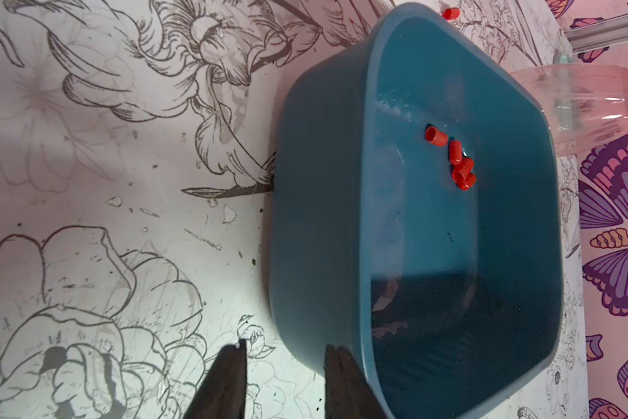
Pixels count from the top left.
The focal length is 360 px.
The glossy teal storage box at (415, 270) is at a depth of 9.8 in.
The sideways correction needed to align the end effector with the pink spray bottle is 10.1 in to the right.
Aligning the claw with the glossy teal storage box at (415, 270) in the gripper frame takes 3.5 in to the right and 3.5 in down.
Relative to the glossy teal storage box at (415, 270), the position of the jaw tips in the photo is lower.
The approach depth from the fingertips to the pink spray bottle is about 8.9 in.
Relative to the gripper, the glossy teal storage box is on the right.
